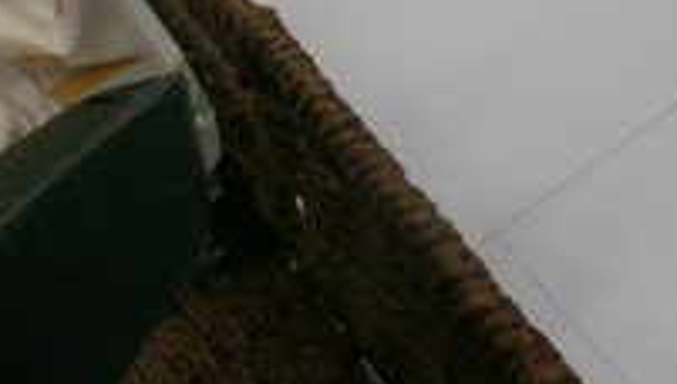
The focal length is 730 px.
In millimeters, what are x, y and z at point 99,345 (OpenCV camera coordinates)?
(-23, 15, 79)

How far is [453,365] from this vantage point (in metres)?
0.14

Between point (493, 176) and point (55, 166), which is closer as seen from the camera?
point (55, 166)

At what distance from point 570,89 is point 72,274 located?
0.24 m

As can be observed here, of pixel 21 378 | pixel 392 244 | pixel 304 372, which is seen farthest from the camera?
pixel 304 372

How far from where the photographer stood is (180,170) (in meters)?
0.09

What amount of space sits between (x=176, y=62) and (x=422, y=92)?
10.4cm

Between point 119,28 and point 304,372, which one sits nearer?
point 304,372

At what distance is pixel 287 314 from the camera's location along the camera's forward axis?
0.795 ft

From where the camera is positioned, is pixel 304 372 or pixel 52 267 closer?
pixel 52 267

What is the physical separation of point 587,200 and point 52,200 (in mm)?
212

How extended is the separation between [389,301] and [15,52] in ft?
0.56

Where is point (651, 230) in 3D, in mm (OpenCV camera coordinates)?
(109, 14, 241)

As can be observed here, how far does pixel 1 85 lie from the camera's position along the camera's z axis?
0.978 feet

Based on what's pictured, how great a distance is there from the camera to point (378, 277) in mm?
154

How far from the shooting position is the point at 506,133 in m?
0.27

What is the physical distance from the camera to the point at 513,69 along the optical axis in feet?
0.94

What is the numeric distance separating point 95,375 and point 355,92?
0.23 metres

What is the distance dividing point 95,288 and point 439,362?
0.08 metres

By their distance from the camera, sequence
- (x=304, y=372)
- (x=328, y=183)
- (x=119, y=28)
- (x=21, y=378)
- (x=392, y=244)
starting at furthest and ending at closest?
(x=119, y=28) > (x=304, y=372) > (x=328, y=183) > (x=392, y=244) > (x=21, y=378)

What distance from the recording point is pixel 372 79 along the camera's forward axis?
11.65 inches

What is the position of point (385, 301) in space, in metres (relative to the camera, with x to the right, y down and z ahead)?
(0.011, 0.024, 0.161)

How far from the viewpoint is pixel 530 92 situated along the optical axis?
280mm
